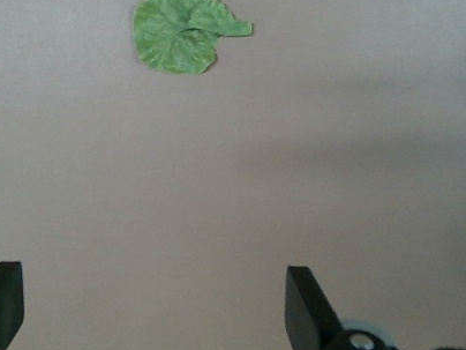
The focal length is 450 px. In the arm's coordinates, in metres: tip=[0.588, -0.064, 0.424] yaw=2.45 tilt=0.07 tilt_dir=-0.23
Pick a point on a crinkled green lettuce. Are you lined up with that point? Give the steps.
Crinkled green lettuce: at (180, 32)
Spot straight below the gripper: (196, 126)
Error right in the image ≈ -0.018 m
Error up in the image ≈ 0.121 m
Image right, in the arm's axes = (cos(yaw), sin(yaw)) = (cos(2.45), sin(2.45)) = (-0.770, 0.638)
Image up, in the arm's axes = (-sin(yaw), cos(yaw)) = (-0.638, -0.770)
Move = error right · image right + error up · image up = -0.018 · (-0.770, 0.638) + 0.121 · (-0.638, -0.770) = (-0.063, -0.105) m
New position = tip + move = (0.588, -0.064) + (-0.063, -0.105) = (0.525, -0.169) m
Distance to move = √((-0.063)² + (-0.105)²) = 0.122 m
Lined up (within 0.02 m)? 0.122 ≥ 0.02, so no
